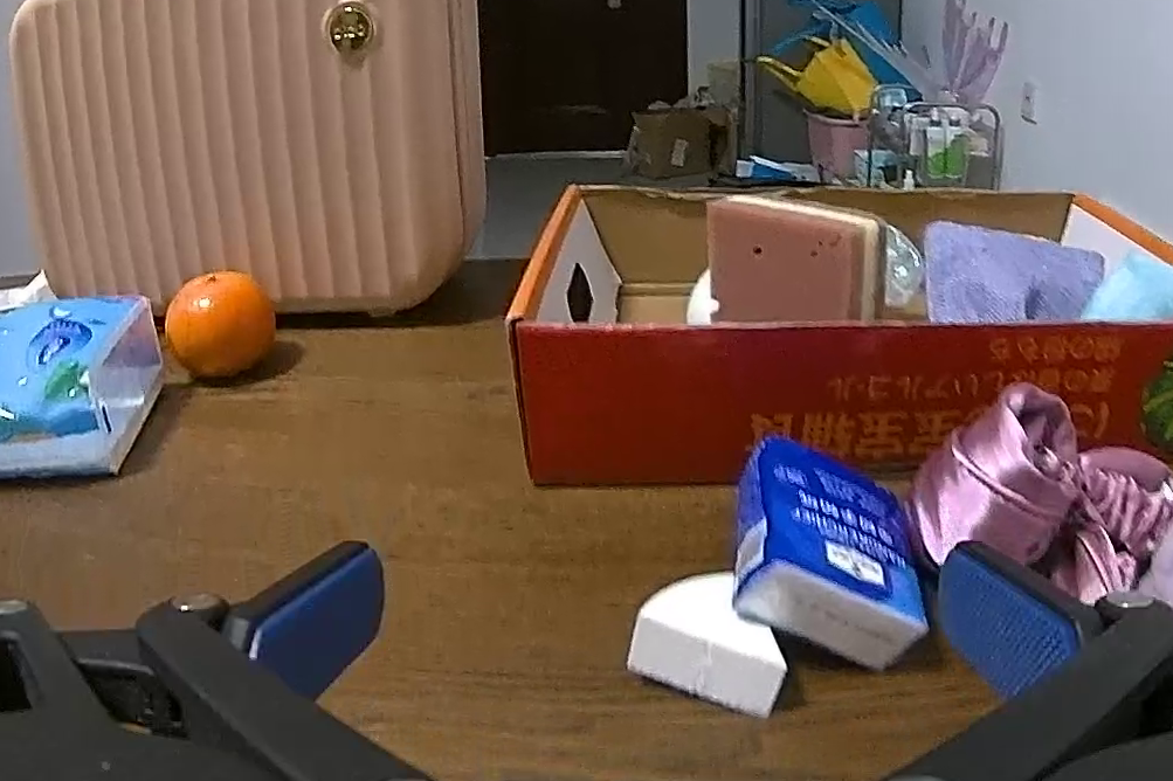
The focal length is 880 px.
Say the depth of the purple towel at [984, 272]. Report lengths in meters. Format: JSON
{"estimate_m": 0.383}
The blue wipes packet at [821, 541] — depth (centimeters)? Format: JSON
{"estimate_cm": 24.3}
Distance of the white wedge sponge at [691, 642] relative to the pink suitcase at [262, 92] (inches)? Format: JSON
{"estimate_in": 15.2}
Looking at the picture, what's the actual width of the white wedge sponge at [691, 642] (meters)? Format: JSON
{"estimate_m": 0.042}
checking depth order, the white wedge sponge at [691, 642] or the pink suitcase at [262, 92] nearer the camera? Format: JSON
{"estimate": "white wedge sponge"}
